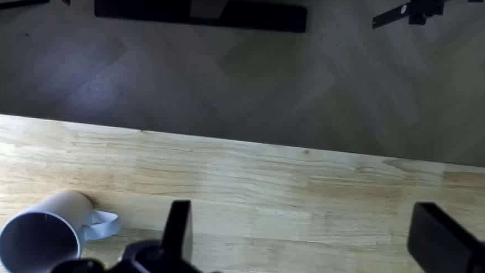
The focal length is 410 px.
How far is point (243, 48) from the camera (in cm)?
124.8
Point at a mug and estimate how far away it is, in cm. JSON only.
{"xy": [47, 235], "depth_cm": 54.1}
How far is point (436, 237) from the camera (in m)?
0.141
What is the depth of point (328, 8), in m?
1.263
